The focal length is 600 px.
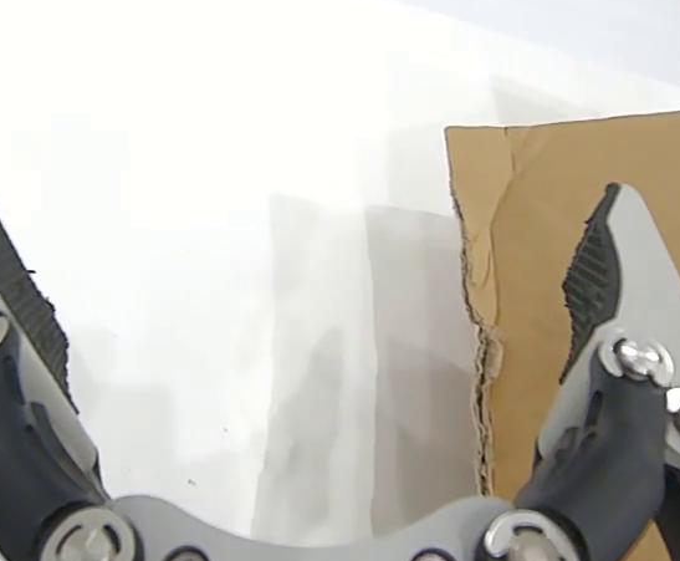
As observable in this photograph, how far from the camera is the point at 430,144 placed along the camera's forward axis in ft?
1.202

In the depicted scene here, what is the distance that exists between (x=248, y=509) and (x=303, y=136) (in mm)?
182

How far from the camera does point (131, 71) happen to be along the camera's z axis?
0.923 feet

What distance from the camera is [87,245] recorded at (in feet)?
0.813

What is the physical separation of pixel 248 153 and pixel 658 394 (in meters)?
0.245

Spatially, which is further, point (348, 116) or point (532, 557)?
point (348, 116)

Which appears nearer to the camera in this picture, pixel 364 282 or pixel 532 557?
pixel 532 557

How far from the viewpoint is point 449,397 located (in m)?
0.315

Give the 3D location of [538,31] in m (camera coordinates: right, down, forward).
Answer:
(0.580, -0.709, 1.643)

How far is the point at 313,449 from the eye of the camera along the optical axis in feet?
0.894

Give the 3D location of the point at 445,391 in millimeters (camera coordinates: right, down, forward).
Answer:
(52, 54, 314)

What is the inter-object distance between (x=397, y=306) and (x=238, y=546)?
0.247 meters

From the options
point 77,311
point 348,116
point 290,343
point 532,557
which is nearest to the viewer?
point 532,557

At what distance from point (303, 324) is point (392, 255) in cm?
6.7

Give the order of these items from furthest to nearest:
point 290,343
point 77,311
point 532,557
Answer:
point 290,343, point 77,311, point 532,557

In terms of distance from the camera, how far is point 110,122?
0.268 meters

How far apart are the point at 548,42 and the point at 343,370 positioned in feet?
5.395

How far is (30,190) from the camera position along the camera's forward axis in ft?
0.791

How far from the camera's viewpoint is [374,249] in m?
0.321

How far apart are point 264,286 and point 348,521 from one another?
10.5 cm

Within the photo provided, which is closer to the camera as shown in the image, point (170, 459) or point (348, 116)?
point (170, 459)

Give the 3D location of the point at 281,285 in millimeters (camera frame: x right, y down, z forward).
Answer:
(-28, 2, 287)

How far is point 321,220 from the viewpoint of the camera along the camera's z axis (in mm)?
310
